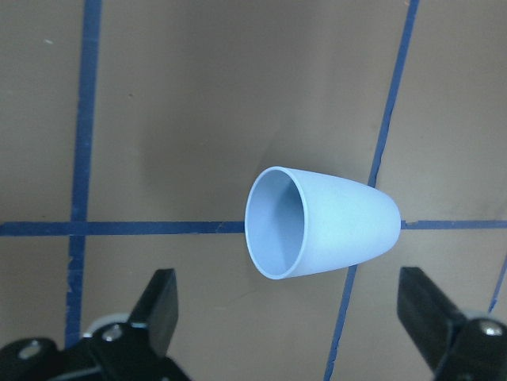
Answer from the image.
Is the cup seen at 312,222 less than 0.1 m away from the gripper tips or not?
Yes.
